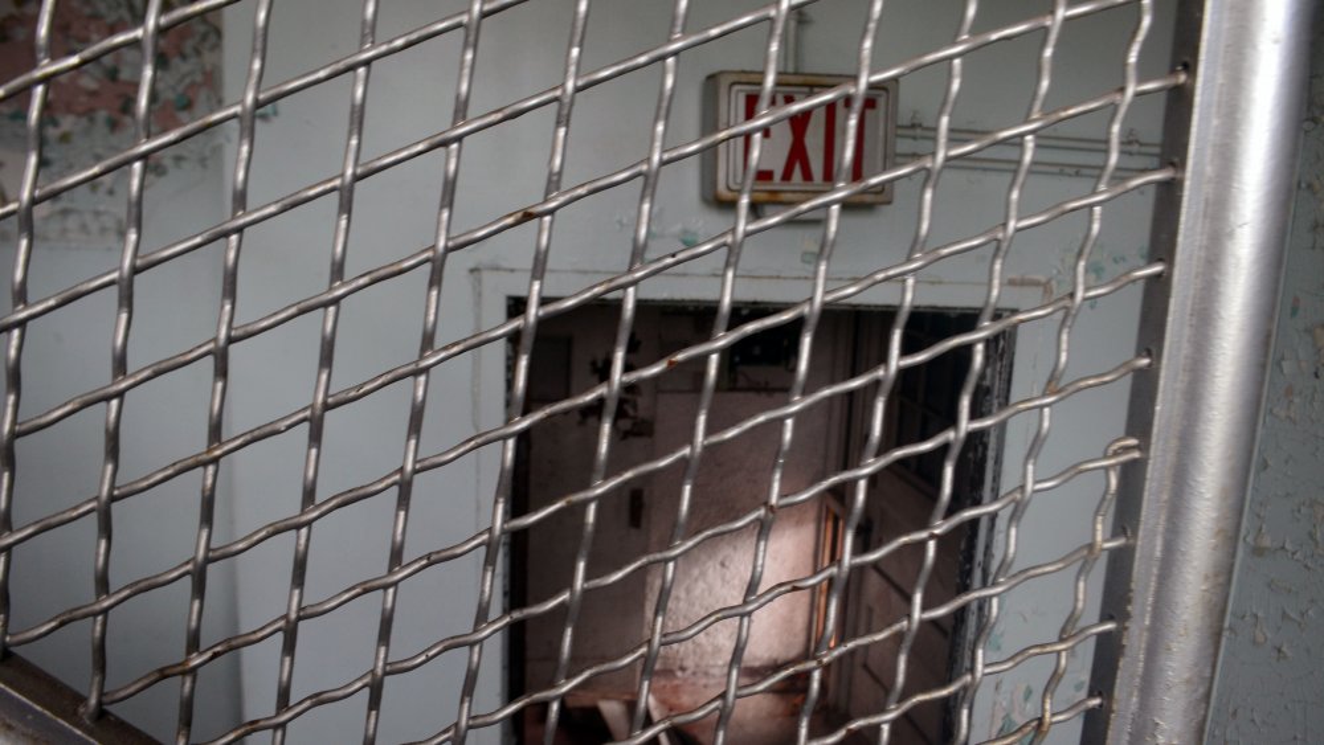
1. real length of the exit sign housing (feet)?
~1.0 feet
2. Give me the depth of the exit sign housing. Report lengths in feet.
~5.5 feet
